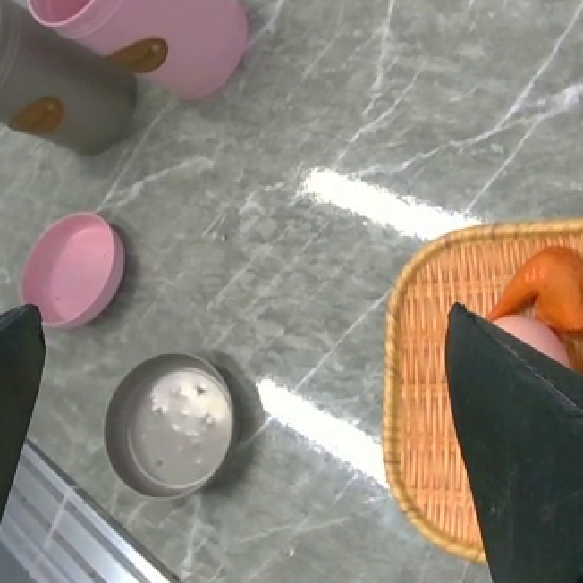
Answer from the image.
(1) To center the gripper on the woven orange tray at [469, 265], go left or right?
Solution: Right
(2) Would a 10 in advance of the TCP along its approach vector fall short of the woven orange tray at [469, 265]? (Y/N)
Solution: N
